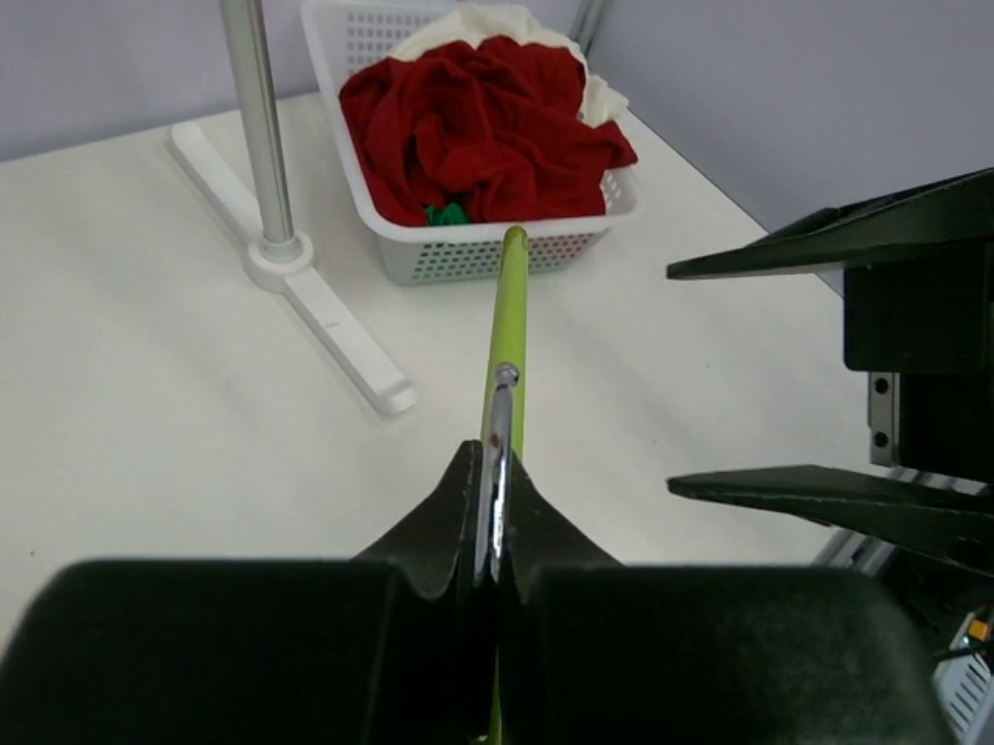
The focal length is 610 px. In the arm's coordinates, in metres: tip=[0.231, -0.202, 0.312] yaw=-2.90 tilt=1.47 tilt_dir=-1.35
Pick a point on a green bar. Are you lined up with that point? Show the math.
Green bar: at (508, 332)
Spot straight below the gripper: (387, 663)
Gap right in the image ≈ 0.010 m
Gap up in the image ≈ 0.057 m
Image right, in the arm's axes = (cos(yaw), sin(yaw)) = (cos(-2.90), sin(-2.90)) = (-0.971, -0.239)
Image up, in the arm's axes = (-sin(yaw), cos(yaw)) = (0.239, -0.971)
Move = gap right × image right + gap up × image up = 0.010 × (-0.971, -0.239) + 0.057 × (0.239, -0.971) = (0.004, -0.058) m
Target = tip + move = (0.231, -0.202) + (0.004, -0.058) = (0.235, -0.260) m
Length of the move = √(0.004² + (-0.058)²) = 0.058 m
Lined up (within 0.02 m)? 0.058 ≥ 0.02, so no
